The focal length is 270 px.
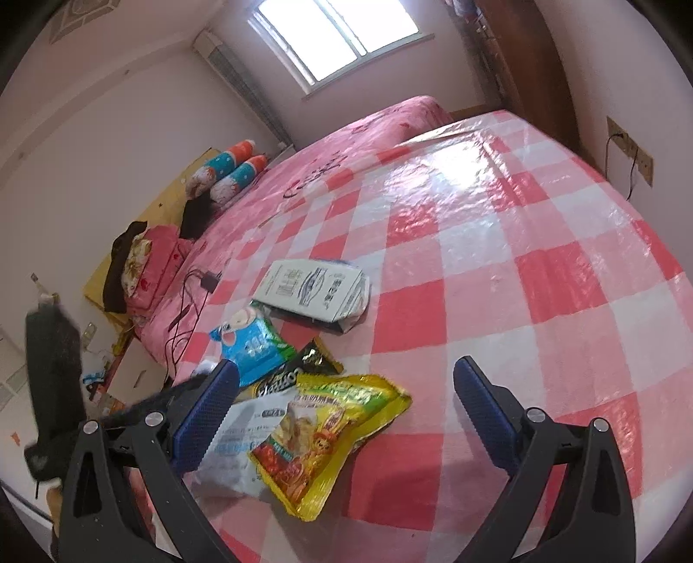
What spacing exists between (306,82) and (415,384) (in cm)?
310.3

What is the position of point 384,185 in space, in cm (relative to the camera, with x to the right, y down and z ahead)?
(4.9, -14.2, 35.4)

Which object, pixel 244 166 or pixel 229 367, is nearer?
pixel 229 367

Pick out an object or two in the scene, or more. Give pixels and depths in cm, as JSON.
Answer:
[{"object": "yellow-red snack bag", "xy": [329, 438], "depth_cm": 12.0}, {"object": "table", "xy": [542, 259], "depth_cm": 14.9}, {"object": "blue bag", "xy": [251, 347], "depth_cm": 22.4}]

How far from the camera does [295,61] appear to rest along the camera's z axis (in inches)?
79.71

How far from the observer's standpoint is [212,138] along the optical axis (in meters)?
2.252

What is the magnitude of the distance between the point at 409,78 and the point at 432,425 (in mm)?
2641

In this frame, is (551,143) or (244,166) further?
(244,166)

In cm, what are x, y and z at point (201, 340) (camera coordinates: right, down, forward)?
(-22.6, 8.2, 35.7)

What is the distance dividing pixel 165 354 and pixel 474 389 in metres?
0.945

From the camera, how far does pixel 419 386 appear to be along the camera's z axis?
14.9cm

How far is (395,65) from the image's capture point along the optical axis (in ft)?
5.791

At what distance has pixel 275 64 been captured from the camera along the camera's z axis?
6.621 feet

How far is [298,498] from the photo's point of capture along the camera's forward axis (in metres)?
0.098

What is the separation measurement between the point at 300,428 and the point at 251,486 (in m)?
0.065

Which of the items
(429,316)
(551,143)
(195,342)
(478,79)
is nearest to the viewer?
(429,316)

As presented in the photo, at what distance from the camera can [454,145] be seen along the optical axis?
0.322 meters

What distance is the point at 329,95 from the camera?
221.7cm
